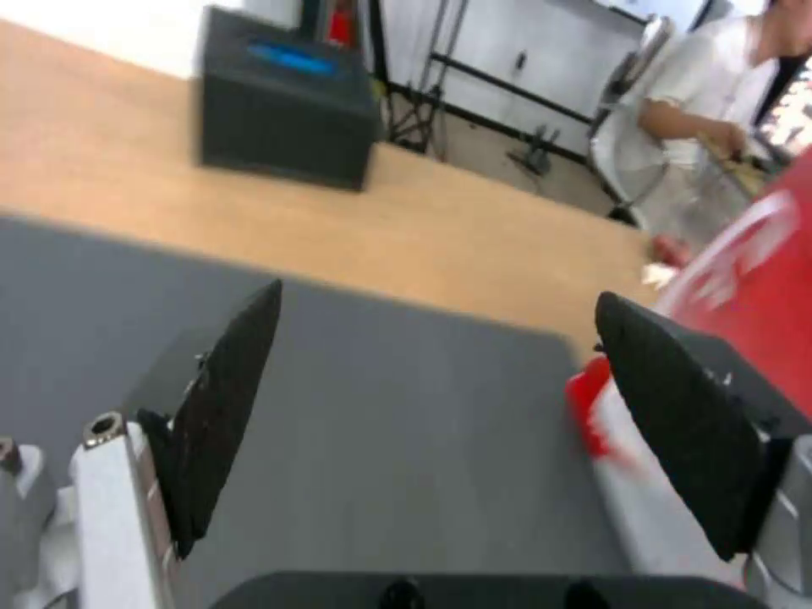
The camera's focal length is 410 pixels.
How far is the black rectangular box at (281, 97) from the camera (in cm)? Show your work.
True size ≈ 19.3 cm
Opposite edges: (200, 84), (378, 114)
Apparent size = √((378 - 200)² + (114 - 84)²) = 181 px
Distance = focal length × true size / apparent size = 410 × 19.3 / 181 = 43.7 cm
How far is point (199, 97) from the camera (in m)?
0.418
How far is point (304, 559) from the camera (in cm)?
27.8
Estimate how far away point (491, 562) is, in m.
0.320
